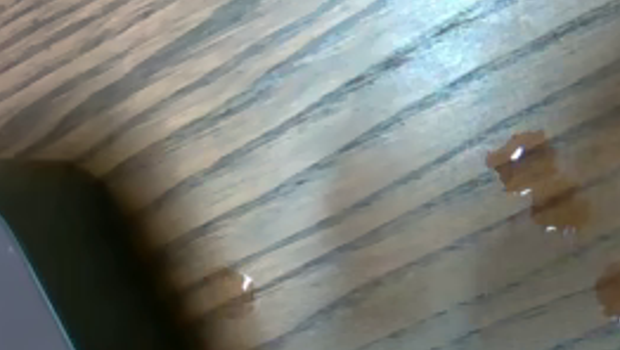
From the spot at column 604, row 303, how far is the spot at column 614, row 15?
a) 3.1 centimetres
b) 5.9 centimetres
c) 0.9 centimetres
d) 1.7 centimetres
b
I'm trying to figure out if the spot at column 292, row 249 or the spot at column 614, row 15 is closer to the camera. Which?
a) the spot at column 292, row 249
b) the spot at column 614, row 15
b
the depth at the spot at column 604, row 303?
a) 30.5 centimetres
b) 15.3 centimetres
b
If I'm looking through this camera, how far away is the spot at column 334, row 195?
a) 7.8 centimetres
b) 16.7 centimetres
b
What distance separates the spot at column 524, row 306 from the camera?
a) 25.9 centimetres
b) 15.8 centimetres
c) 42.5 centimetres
b
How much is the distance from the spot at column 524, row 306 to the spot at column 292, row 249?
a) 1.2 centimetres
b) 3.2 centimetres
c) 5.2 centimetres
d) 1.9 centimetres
c
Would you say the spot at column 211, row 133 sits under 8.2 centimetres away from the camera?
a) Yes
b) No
b
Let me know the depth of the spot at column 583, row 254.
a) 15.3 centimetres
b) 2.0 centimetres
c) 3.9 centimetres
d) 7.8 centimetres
a
